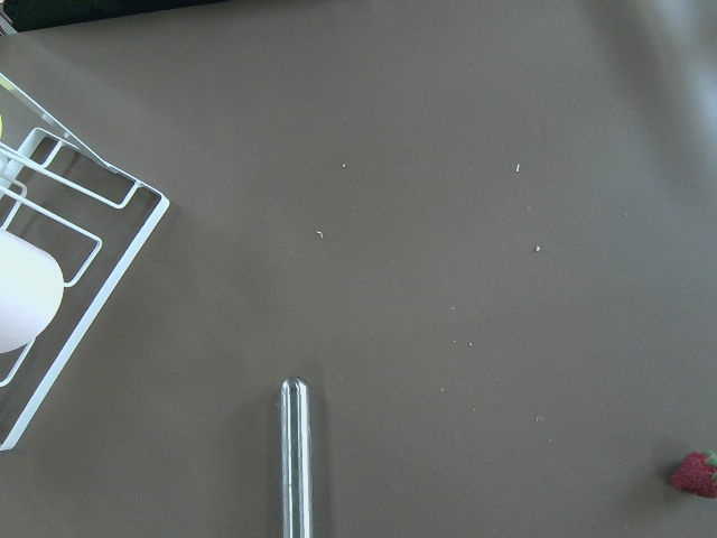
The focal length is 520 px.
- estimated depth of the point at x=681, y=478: 378 mm
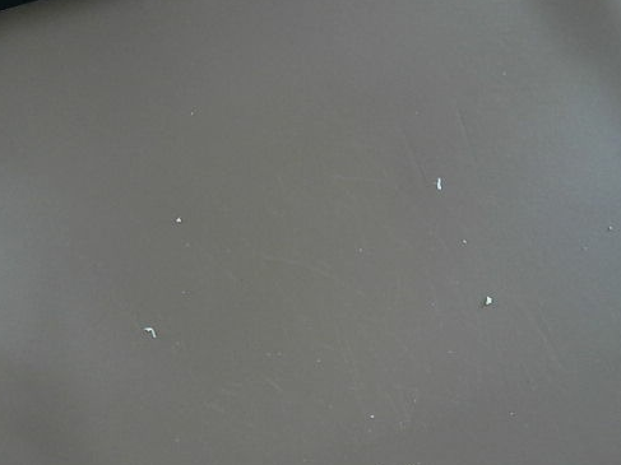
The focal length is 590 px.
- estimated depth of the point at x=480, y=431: 285 mm
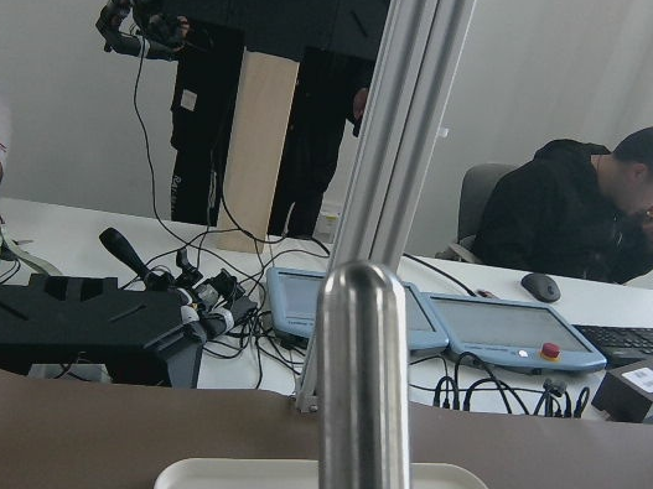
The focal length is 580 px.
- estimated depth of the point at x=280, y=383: 815 mm
